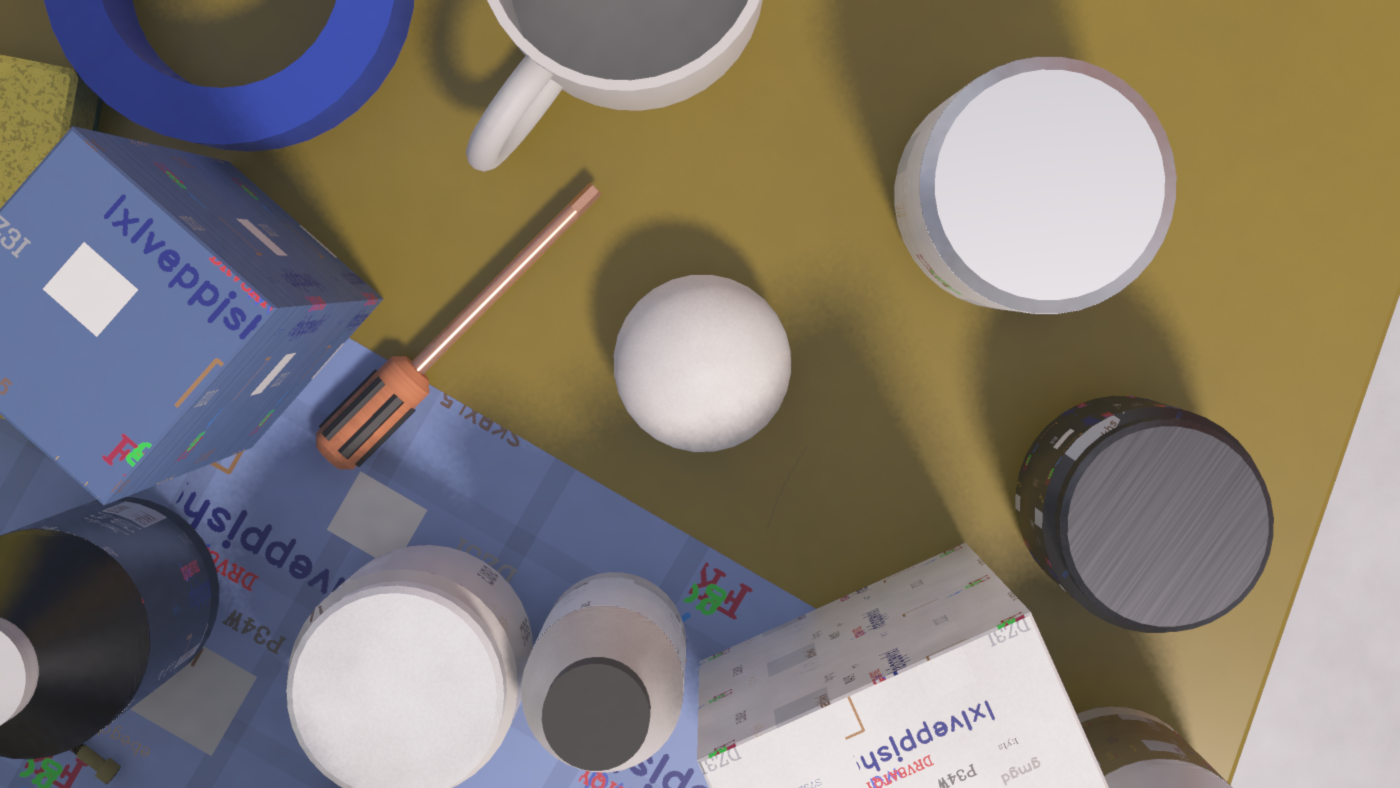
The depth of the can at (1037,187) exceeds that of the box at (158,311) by 9.8 centimetres.
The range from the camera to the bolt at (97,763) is 85.1 centimetres.
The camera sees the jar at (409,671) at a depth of 76.0 centimetres.
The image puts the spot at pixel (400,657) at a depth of 76.0 centimetres.
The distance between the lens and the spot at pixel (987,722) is 67.9 centimetres.
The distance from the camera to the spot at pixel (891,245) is 84.8 centimetres.
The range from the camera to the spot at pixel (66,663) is 70.5 centimetres.
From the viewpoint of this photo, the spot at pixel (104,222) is 63.9 centimetres away.
